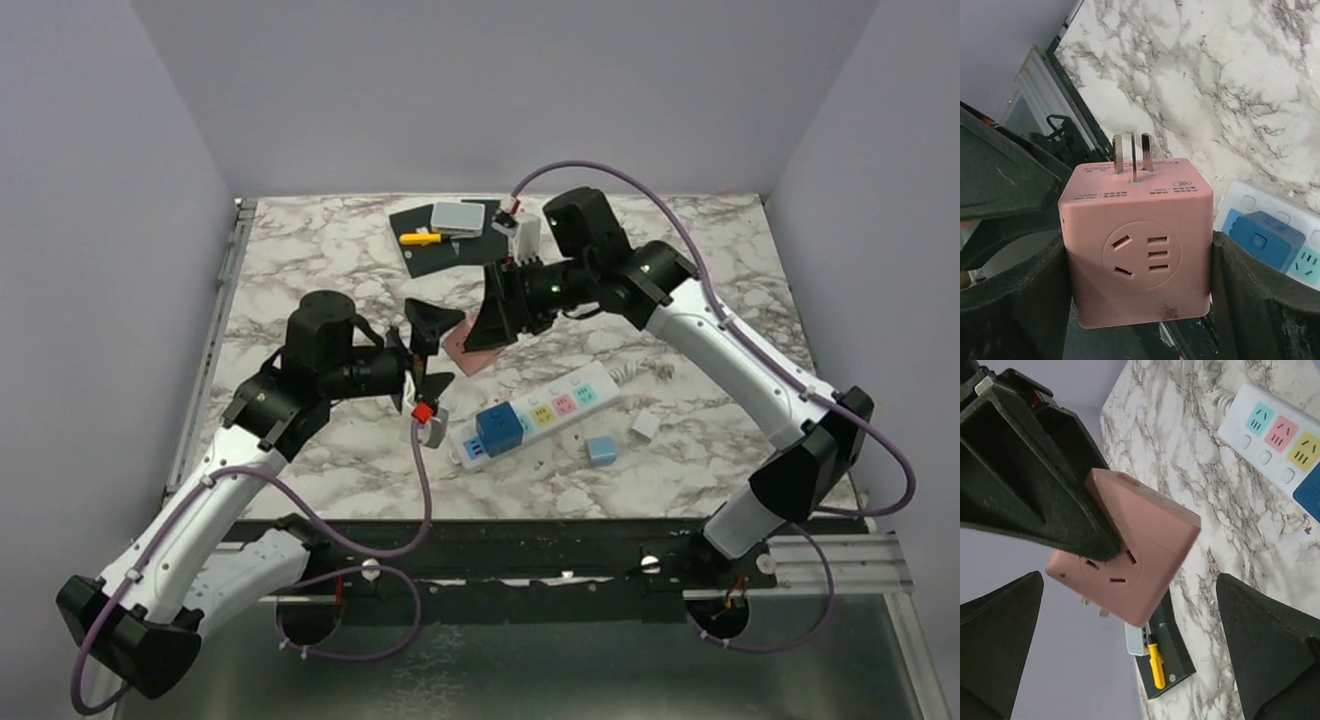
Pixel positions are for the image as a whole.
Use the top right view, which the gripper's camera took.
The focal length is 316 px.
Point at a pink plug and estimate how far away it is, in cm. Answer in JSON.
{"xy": [1139, 248], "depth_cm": 12.1}
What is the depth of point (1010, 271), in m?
0.093
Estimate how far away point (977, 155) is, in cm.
11.0
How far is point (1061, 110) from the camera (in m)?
0.600
